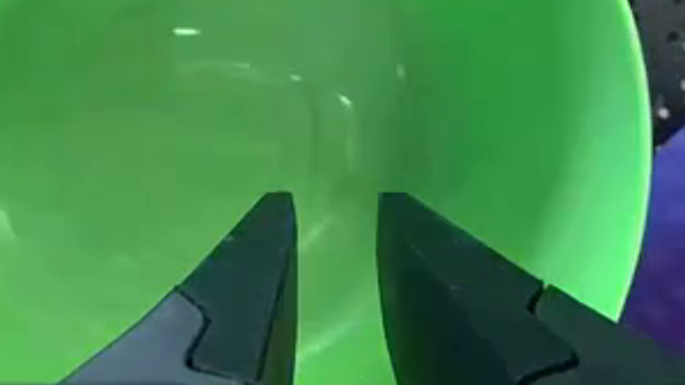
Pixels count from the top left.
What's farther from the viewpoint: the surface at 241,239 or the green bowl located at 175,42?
The green bowl located at 175,42
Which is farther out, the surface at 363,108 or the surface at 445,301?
The surface at 363,108
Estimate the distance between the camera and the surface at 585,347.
~67 mm
